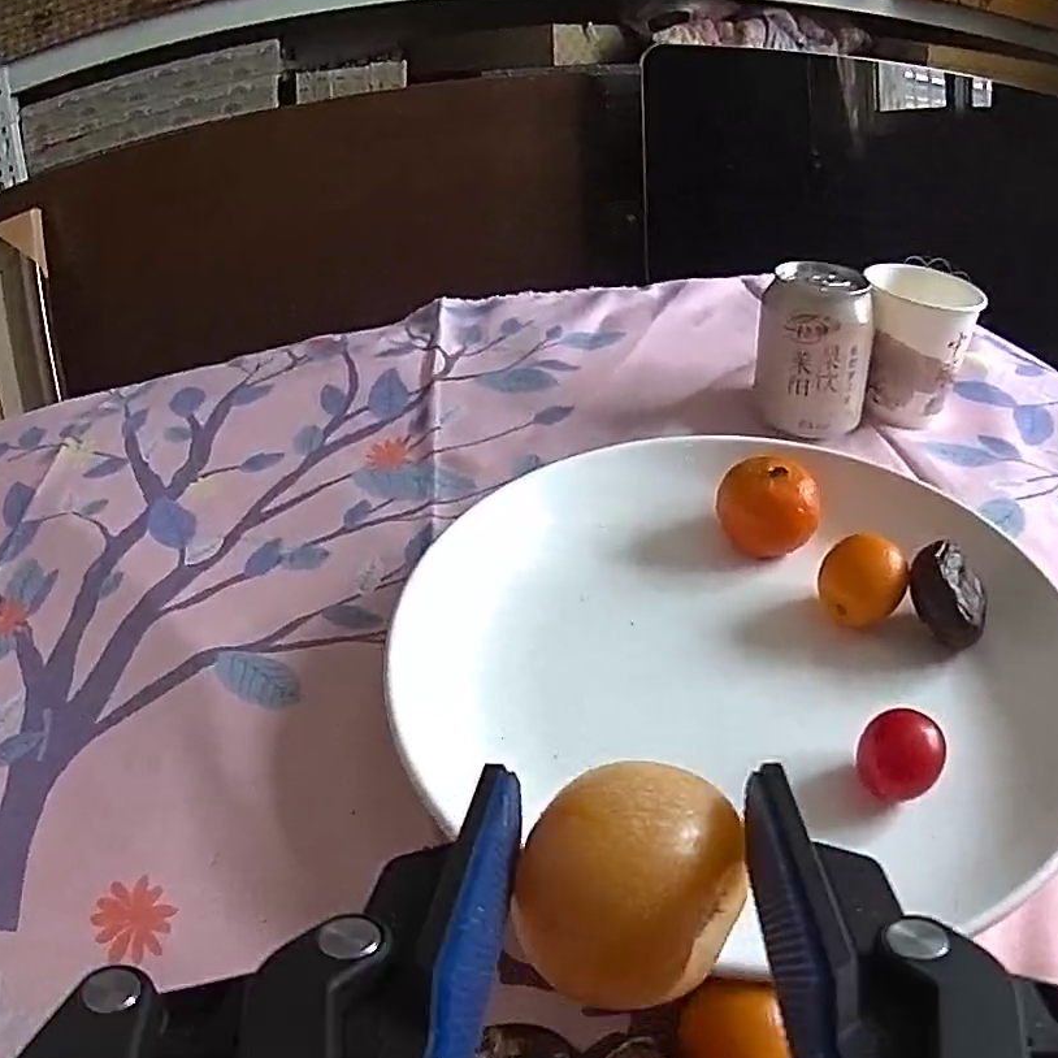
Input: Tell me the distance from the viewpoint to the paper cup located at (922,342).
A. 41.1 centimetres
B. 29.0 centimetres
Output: A
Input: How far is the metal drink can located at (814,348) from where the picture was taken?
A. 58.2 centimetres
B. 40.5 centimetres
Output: B
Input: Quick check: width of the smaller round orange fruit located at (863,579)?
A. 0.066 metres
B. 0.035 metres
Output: B
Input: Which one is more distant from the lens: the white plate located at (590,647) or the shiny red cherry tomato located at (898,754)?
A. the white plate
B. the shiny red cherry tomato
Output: A
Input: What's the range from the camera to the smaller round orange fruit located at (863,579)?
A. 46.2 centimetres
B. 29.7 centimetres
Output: B
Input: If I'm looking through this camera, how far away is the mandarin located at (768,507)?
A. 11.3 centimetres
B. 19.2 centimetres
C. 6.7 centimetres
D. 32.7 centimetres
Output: D
